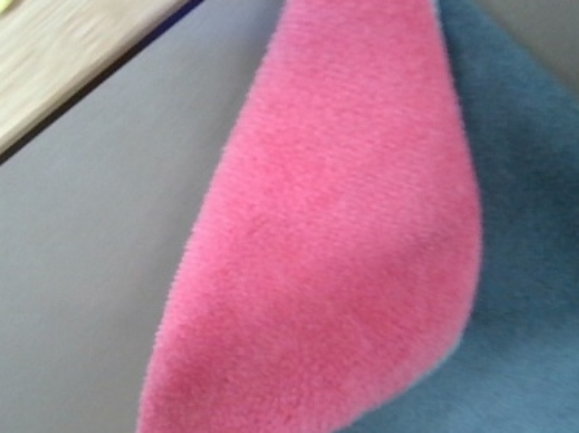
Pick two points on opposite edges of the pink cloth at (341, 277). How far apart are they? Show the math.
Physical size ≈ 8.9 cm
Opposite edges: (196, 221), (463, 325)
Size in the image = √((463 − 196)² + (325 − 221)²) = 287 px
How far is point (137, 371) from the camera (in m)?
0.24
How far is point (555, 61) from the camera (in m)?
0.19
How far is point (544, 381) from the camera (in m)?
0.22
